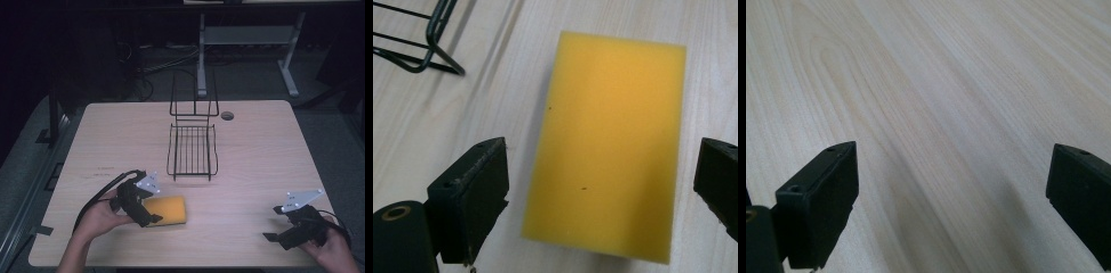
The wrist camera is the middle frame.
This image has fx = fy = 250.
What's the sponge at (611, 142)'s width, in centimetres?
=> It's about 6.6 centimetres across.
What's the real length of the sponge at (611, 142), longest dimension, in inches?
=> My estimate is 4.2 inches.
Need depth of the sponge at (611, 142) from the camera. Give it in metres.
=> Somewhere near 0.120 metres.
